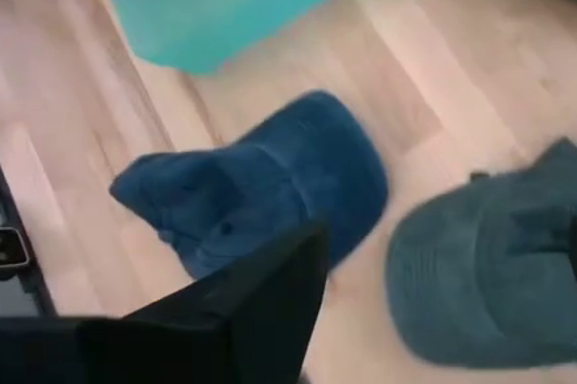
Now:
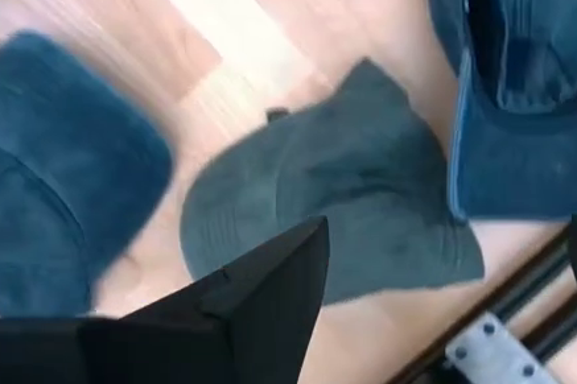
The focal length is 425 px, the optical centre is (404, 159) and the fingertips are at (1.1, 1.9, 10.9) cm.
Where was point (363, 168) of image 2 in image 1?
[556, 229]
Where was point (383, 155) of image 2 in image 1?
[576, 220]
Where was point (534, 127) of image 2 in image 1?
out of view
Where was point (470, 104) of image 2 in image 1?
out of view
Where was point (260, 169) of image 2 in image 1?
[464, 217]
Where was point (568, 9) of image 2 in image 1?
out of view
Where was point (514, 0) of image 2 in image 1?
out of view
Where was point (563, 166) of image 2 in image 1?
out of view
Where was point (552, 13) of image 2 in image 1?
out of view
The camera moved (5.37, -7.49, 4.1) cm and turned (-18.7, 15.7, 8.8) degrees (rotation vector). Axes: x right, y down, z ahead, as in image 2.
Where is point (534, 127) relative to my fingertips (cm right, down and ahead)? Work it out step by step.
Same point in image 1: out of view, so can't triangulate
Depth by eye ≈ 33.6 cm
Right of the camera = (x - centre x) × depth / focal length = (534 - 404) × 33.6 / 425 = 10.3 cm
Down from the camera = (y - centre y) × depth / focal length = (127 - 159) × 33.6 / 425 = -2.5 cm
From the fingertips = (right, down, depth) - fingertips = (10.3, -2.5, 33.6) - (1.1, 1.9, 10.9) = (9.2, -4.4, 22.7) cm
Between the fingers? no
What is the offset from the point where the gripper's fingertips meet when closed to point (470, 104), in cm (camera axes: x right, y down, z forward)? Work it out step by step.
Same point in image 1: out of view, so can't triangulate
Depth by eye ≈ 28.8 cm
Right of the camera = (x - centre x) × depth / focal length = (470 - 404) × 28.8 / 425 = 4.5 cm
Down from the camera = (y - centre y) × depth / focal length = (104 - 159) × 28.8 / 425 = -3.7 cm
From the fingertips = (right, down, depth) - fingertips = (4.5, -3.7, 28.8) - (1.1, 1.9, 10.9) = (3.4, -5.6, 17.9) cm
Between the fingers? no
